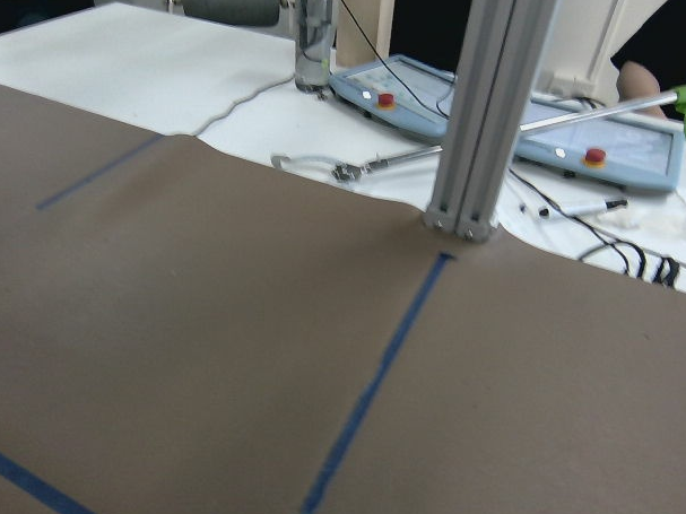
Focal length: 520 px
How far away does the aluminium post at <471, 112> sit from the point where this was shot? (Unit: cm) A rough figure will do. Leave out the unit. 44
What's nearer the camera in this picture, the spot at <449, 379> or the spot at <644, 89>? spot at <449, 379>
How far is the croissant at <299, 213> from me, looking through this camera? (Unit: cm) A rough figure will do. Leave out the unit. no croissant in this image
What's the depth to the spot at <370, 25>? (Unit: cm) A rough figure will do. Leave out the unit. 108
